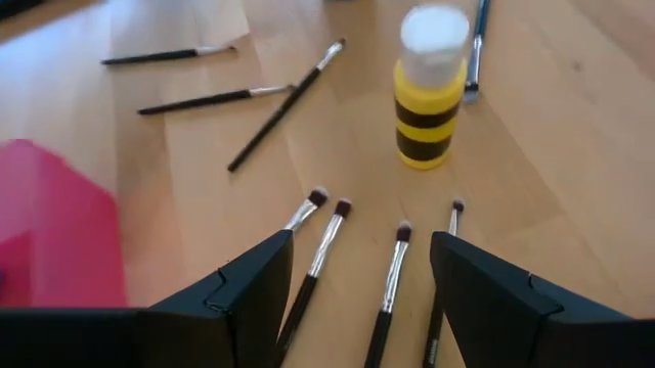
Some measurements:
how far left or right do the fingers have to go to be in line with the yellow bottle at (430, 87)
[mm]

Right by 34 mm.

In the direction the gripper is pointing, how far off is the yellow bottle at (430, 87), in mm?

57 mm.

